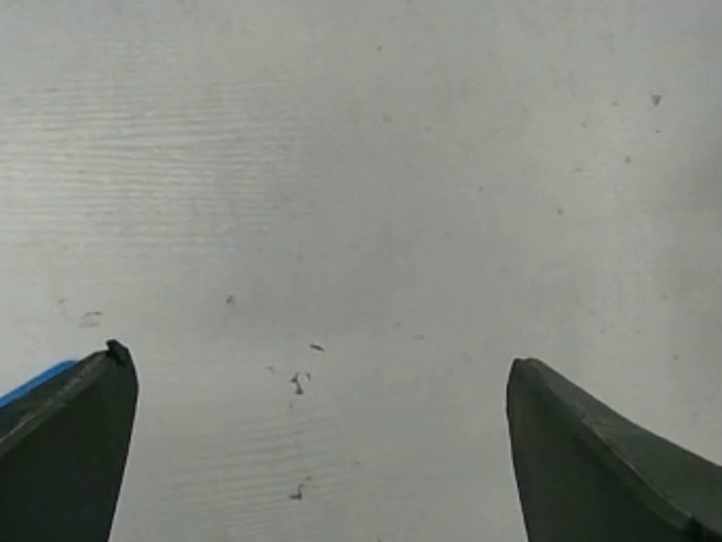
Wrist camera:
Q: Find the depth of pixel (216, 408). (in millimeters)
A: It's about 319 mm away.
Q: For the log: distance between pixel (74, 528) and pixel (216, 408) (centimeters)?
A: Approximately 20.1 cm.
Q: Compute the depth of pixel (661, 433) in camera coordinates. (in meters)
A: Estimated at 0.363 m.
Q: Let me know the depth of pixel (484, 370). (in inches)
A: Estimated at 13.6 in.
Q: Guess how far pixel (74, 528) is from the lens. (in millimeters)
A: Maybe 119 mm.
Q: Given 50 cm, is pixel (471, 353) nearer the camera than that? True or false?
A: true
